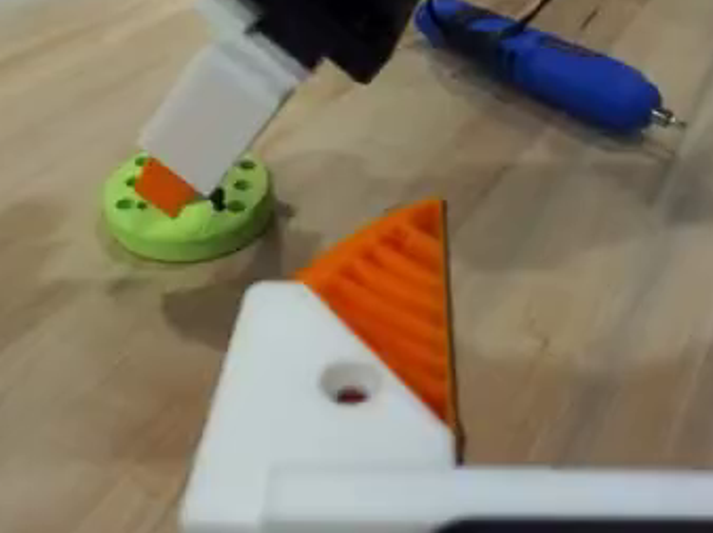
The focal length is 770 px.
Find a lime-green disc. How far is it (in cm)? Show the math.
Pixel: (190, 237)
Edges: (102, 207), (270, 210)
Size in the image = sqrt((270 - 102)^2 + (210 - 207)^2) = 168 px
True size ≈ 8.6 cm
Depth = focal length * true size / size in the image = 770 * 8.6 / 168 = 39.4 cm
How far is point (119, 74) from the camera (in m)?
0.549
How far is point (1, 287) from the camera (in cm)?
38.0
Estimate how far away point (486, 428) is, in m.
0.337
